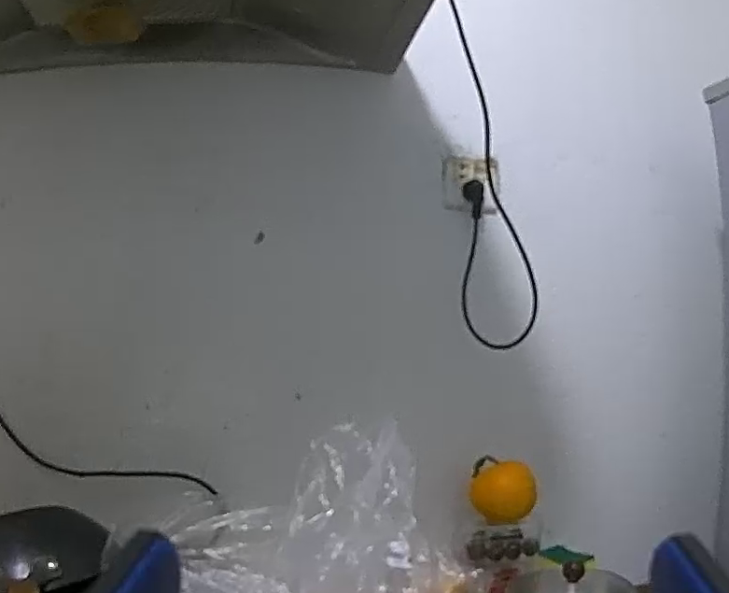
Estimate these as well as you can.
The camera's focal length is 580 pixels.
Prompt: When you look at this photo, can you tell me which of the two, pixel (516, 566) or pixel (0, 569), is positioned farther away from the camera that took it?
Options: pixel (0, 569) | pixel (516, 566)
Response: pixel (516, 566)

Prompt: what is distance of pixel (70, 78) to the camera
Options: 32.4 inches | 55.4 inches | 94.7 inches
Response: 32.4 inches

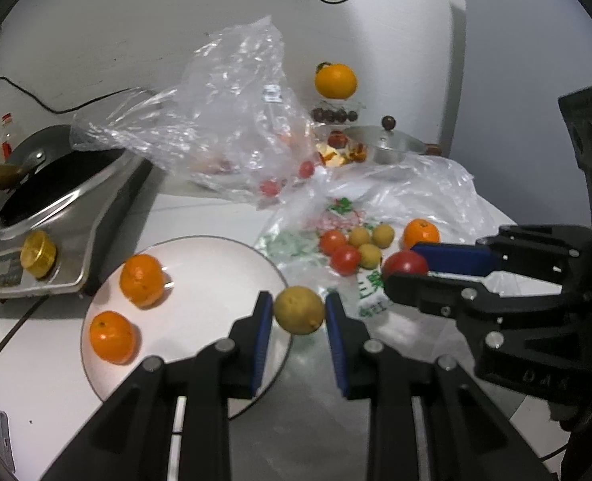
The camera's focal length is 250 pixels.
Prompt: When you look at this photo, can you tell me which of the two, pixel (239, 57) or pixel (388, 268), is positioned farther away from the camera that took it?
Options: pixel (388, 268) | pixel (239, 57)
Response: pixel (239, 57)

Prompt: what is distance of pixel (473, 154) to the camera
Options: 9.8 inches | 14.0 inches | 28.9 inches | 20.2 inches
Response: 20.2 inches

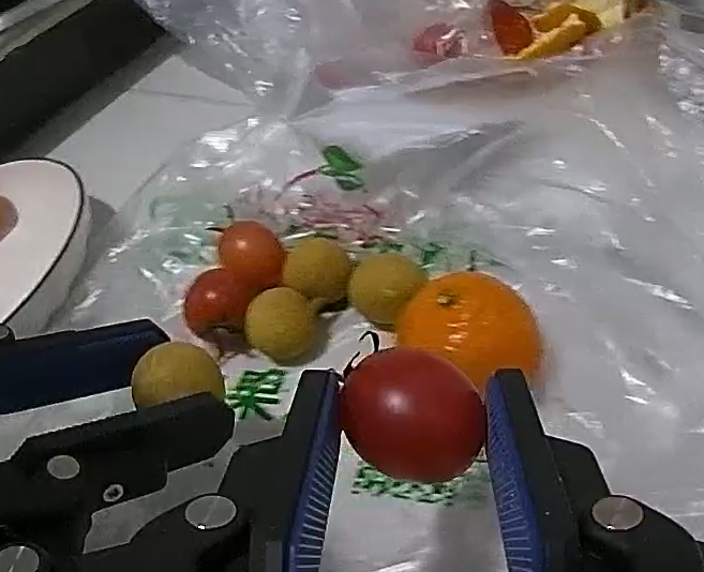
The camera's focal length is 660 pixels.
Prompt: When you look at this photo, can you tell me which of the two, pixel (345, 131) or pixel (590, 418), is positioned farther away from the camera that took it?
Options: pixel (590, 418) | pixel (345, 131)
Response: pixel (345, 131)

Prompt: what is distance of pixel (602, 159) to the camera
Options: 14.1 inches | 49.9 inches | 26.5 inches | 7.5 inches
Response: 7.5 inches

